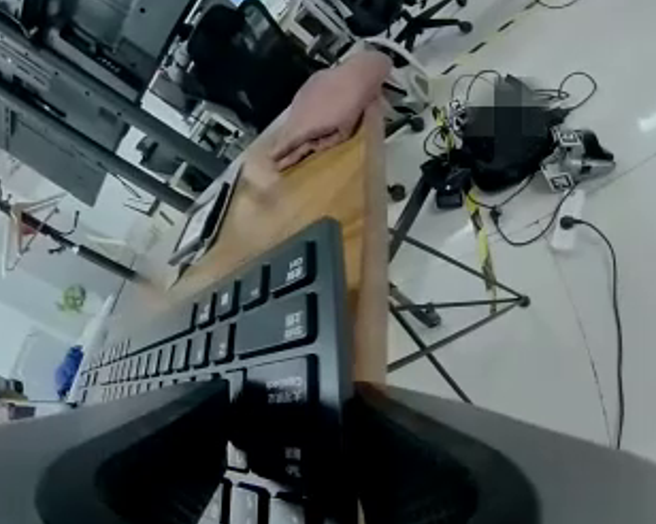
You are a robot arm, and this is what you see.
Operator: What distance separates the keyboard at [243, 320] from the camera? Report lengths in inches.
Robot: Its depth is about 4.3 inches.
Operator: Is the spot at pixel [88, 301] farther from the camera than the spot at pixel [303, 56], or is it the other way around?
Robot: The spot at pixel [303, 56], I'd say.
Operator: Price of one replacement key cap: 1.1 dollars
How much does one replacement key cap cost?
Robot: One replacement key cap costs 1.1 dollars.
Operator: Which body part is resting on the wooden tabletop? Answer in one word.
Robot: Hand
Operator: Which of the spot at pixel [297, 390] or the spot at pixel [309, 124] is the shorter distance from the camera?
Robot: The spot at pixel [297, 390] is nearer the lens.
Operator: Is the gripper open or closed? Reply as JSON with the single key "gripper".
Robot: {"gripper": "open"}
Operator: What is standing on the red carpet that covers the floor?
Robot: The floor is white and shiny, not red carpet.
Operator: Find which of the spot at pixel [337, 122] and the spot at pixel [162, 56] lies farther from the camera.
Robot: The spot at pixel [162, 56] is farther.
